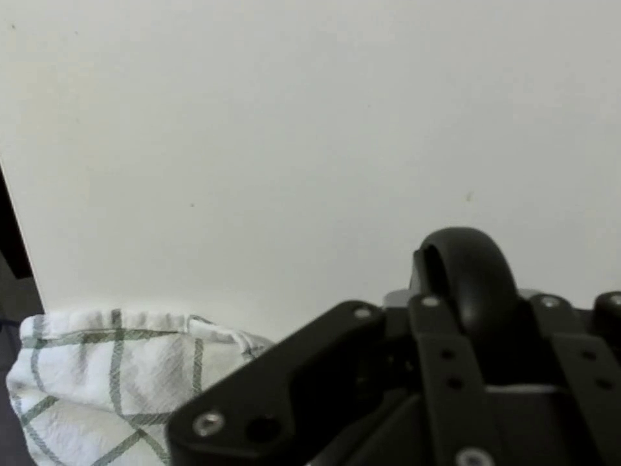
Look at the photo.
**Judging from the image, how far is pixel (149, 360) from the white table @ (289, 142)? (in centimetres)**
12.2 centimeters

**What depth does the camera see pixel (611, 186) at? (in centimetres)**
22.6 centimeters

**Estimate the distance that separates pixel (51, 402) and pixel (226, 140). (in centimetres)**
14.7 centimeters

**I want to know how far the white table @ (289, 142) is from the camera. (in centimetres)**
21.9 centimeters

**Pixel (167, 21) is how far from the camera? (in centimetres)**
20.8 centimeters

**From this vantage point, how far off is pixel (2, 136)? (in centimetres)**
21.5 centimeters

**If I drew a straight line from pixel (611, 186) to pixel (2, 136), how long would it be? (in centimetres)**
28.2 centimeters

